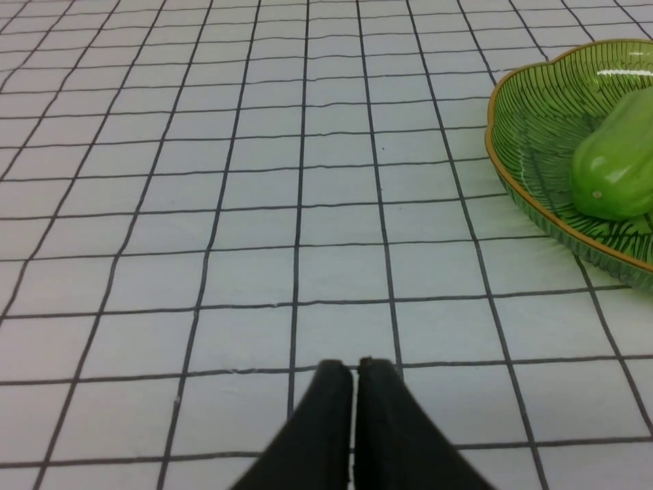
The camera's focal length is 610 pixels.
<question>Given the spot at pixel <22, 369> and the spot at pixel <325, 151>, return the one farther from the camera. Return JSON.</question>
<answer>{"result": "spot at pixel <325, 151>"}</answer>
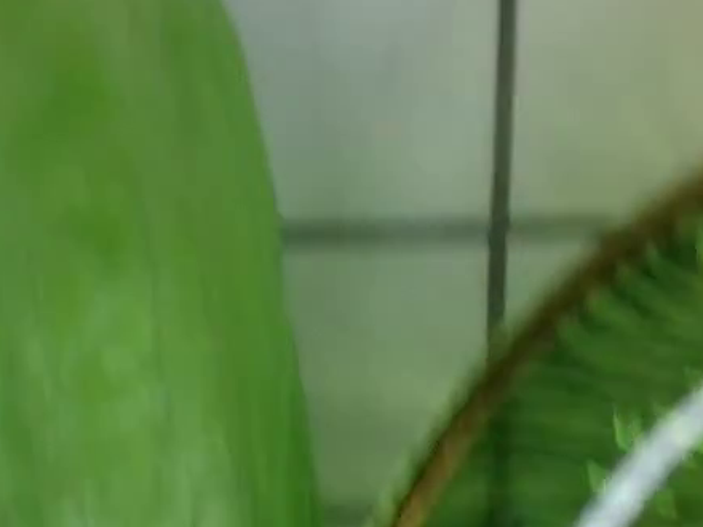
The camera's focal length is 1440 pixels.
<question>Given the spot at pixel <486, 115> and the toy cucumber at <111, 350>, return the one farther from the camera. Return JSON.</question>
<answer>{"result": "spot at pixel <486, 115>"}</answer>
